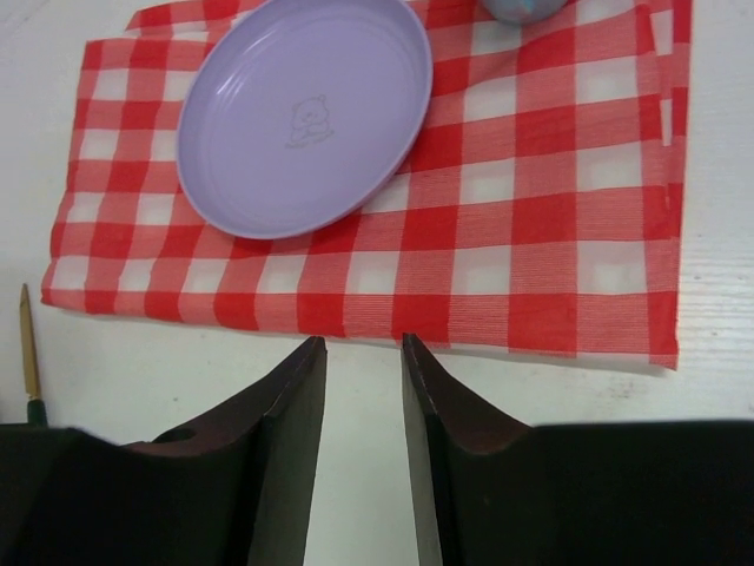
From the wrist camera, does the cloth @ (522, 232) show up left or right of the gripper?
right

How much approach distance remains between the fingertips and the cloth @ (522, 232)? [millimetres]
103 mm

